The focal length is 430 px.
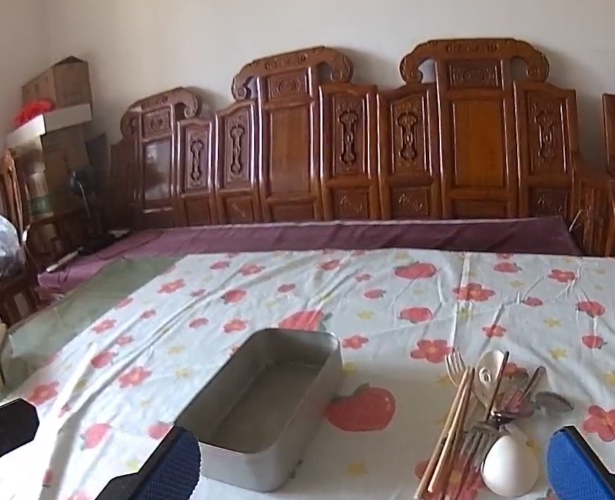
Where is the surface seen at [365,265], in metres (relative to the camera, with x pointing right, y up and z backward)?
(0.113, -0.029, -0.839)

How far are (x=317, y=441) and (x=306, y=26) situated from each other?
157.7 cm

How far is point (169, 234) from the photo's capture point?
1.830 metres

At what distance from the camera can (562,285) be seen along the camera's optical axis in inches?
25.04

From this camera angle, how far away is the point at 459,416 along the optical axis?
388 mm

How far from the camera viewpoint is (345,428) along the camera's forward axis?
1.390ft

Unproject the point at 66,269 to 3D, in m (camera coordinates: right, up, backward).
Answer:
(-1.012, -0.043, -1.600)

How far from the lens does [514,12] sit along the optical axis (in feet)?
4.029

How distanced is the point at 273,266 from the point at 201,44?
1347mm

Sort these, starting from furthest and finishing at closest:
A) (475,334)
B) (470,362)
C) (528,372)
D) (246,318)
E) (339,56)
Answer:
(339,56) → (246,318) → (475,334) → (470,362) → (528,372)

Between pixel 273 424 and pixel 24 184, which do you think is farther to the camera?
pixel 24 184

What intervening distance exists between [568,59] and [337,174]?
3.120ft

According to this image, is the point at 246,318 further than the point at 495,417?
Yes

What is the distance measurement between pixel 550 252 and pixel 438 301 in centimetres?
57.6

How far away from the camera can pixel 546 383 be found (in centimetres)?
42.4

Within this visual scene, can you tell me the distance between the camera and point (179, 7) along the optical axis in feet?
5.676

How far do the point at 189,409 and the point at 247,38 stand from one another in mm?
1642

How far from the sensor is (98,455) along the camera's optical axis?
43.2 centimetres

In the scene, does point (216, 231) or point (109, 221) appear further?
point (109, 221)

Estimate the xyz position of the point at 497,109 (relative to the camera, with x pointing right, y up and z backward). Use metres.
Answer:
(0.621, 0.497, -1.312)

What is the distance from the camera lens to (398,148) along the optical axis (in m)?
1.477

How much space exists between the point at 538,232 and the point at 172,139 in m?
1.582

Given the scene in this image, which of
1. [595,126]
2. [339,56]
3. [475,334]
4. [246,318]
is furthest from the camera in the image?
[339,56]
